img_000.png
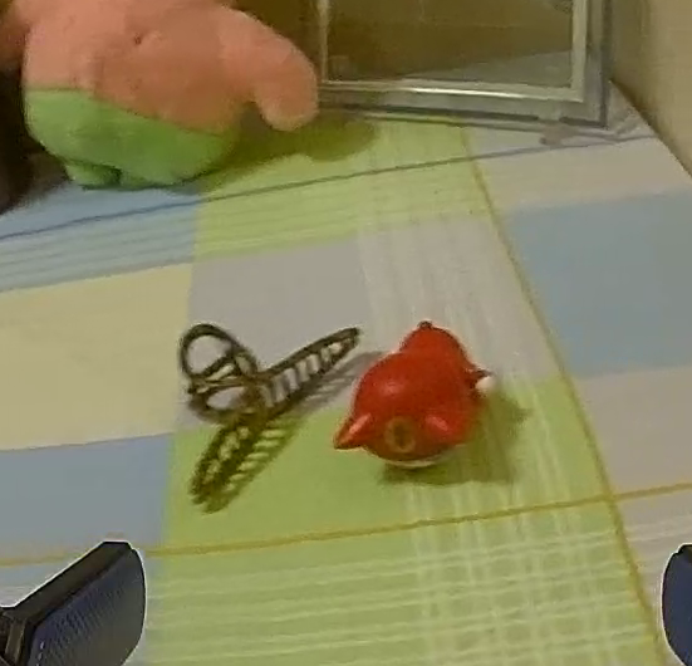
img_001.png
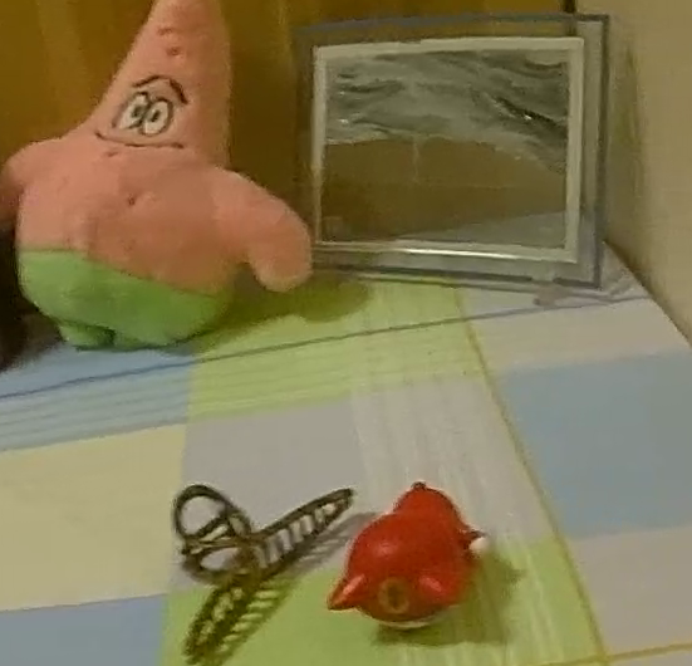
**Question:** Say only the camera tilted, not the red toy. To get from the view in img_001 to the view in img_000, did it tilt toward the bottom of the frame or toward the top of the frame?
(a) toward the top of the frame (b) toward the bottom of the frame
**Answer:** (b)

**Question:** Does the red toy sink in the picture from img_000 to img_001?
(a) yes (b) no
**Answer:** (a)

